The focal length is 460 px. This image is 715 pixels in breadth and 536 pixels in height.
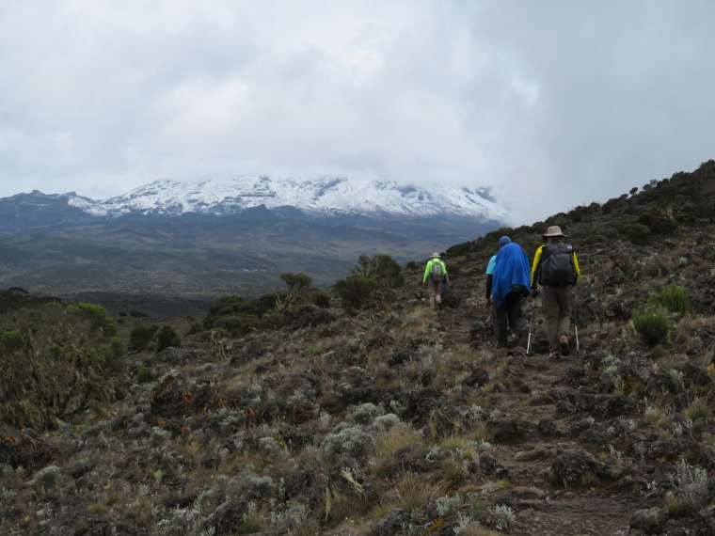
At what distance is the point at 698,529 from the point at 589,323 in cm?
707

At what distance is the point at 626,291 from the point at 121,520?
1021 cm

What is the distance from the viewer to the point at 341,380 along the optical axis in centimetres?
868

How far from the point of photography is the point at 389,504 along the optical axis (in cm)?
378

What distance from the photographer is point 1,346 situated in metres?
12.5

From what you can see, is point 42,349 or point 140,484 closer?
point 140,484

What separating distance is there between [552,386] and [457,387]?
124cm

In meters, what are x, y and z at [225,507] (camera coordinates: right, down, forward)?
(-1.26, 2.28, 4.38)

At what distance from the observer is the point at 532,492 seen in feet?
11.5

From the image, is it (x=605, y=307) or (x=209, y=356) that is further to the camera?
(x=209, y=356)

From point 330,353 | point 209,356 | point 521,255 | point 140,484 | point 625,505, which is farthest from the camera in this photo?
point 209,356

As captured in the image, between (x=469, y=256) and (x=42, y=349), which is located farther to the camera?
(x=469, y=256)

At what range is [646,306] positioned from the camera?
838cm

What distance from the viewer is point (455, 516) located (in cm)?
324

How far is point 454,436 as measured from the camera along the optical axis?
4.73 m

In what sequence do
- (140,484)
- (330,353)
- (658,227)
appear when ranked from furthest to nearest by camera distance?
(658,227), (330,353), (140,484)

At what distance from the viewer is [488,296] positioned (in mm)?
8953

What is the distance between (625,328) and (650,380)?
2.85 meters

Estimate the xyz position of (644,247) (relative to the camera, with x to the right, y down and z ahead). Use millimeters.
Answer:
(11372, -800, 18219)

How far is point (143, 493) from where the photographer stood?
5395 mm

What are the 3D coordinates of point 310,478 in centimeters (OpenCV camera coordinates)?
(-48, 217, 475)

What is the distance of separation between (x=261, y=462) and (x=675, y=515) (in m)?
4.34

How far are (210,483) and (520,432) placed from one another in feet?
11.6
